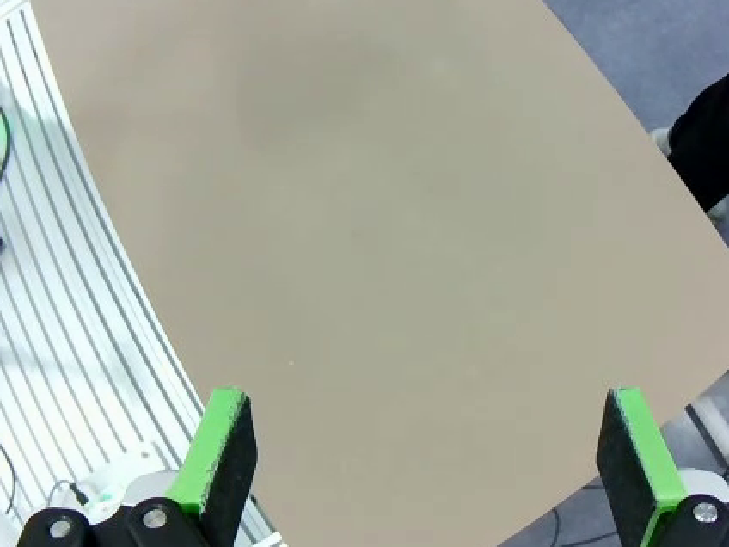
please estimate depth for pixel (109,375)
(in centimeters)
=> 78.7 cm
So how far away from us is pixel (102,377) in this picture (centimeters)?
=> 78.7 cm
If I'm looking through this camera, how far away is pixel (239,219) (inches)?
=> 26.8 in
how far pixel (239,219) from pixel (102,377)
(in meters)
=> 0.314 m
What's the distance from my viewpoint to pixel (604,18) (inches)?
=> 67.9 in
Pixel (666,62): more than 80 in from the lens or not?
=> no
